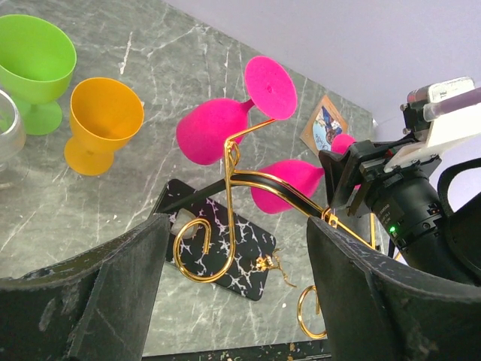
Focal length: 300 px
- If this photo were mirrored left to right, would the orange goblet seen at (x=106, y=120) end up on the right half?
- yes
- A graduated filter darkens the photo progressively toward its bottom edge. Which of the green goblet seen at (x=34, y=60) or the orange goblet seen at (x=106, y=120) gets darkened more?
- the orange goblet
